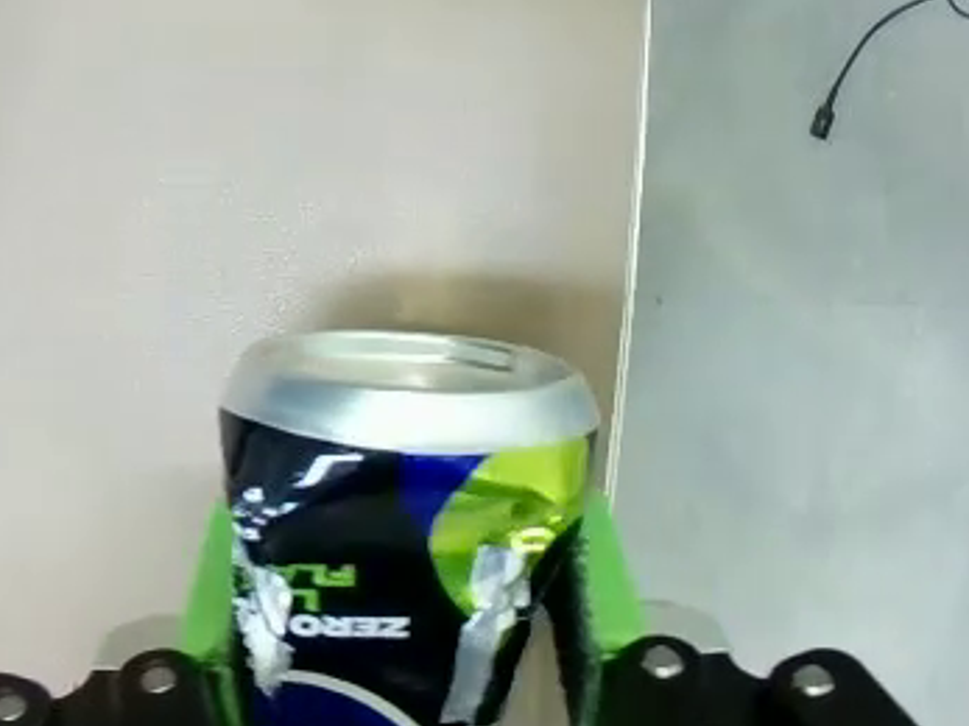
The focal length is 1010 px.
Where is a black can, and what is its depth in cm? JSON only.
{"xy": [403, 417], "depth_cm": 10.9}
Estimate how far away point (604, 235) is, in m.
0.158
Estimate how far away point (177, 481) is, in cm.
17.3
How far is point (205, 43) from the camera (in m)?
0.162
